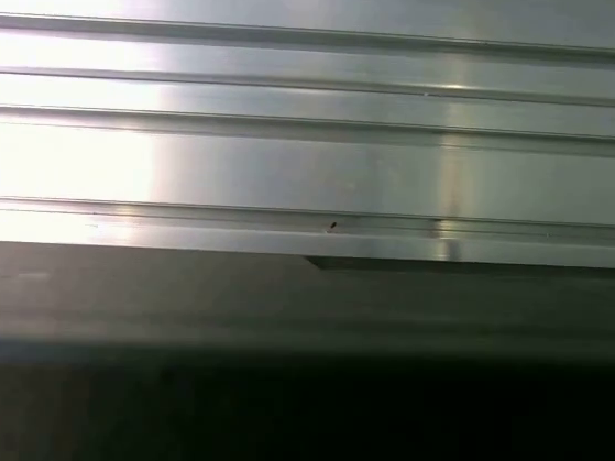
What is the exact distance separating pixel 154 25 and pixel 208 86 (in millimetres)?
34

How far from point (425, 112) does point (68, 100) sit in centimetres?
15.5

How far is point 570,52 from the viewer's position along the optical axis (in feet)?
0.624

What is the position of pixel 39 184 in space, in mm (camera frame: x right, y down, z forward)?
(-121, -21, 192)

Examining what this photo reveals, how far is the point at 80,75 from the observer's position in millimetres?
183

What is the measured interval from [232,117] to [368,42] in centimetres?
6.7

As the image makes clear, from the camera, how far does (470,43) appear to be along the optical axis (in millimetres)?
189

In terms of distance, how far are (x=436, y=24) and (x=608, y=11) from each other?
0.076 m

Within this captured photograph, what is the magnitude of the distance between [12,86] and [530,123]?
0.743ft

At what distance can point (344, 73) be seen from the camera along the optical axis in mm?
189

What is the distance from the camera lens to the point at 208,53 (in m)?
0.185

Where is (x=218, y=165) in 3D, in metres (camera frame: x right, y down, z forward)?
(-0.040, -0.029, 0.196)

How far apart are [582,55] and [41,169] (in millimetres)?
244

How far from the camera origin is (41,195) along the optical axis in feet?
0.636

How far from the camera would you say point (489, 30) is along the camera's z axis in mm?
189

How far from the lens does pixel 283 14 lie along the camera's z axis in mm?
185

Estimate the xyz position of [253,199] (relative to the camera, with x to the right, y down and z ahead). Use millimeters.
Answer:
(-25, -14, 201)

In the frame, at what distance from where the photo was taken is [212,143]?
19.4 cm
